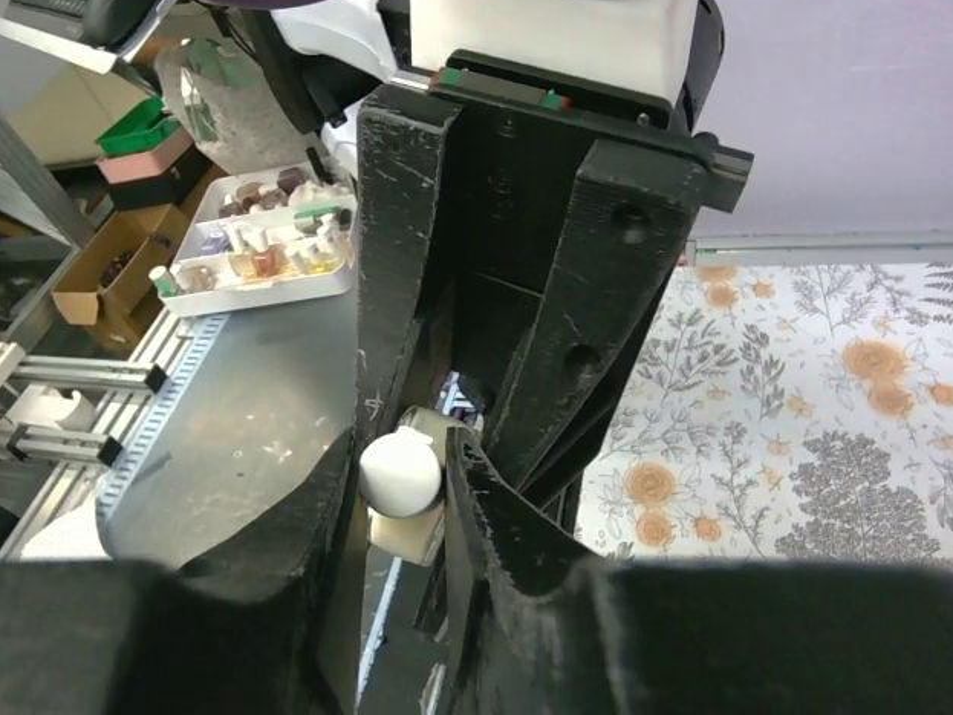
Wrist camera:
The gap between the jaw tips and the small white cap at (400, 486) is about 2cm.
